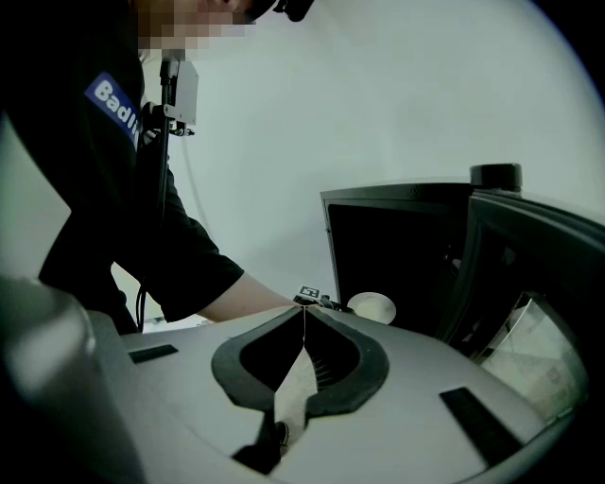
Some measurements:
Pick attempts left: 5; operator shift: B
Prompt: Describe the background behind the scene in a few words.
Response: A plain, pale wall

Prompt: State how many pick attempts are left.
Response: 5 pick attempts

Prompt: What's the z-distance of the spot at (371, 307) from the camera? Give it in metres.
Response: 0.394

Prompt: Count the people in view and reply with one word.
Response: One

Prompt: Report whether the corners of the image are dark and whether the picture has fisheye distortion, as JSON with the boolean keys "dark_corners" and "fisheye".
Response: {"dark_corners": true, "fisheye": true}

